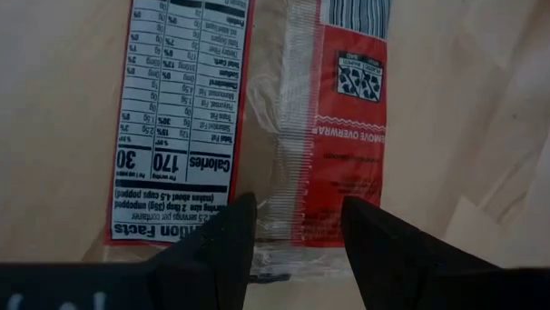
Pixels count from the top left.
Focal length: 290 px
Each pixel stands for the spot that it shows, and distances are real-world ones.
Next, the distance between point (x=354, y=21) and point (x=318, y=251). 8.9 centimetres
Next, the distance between point (x=237, y=115) and point (x=428, y=258). 7.0 centimetres
Next, the distance between point (x=244, y=185) and point (x=537, y=158). 17.7 centimetres
How much distance separates the camera from point (x=244, y=185)? 10.2 centimetres
I need to know: is point (x=428, y=258) nearer the camera than point (x=537, y=158) is? Write 1 for yes and 0 for no. 1
Depth estimate for point (x=237, y=115), please. 10.1 centimetres
What's the camera's distance to point (x=137, y=82)? 9.3 centimetres
Need depth of point (x=318, y=251) from the camera. 11.0 centimetres
